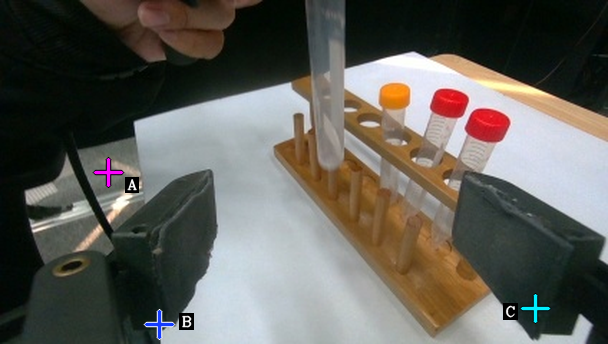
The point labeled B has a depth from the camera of 66 millimetres.
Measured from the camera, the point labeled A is 1367 millimetres away.
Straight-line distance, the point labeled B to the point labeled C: 80 millimetres.
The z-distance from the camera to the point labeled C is 66 millimetres.
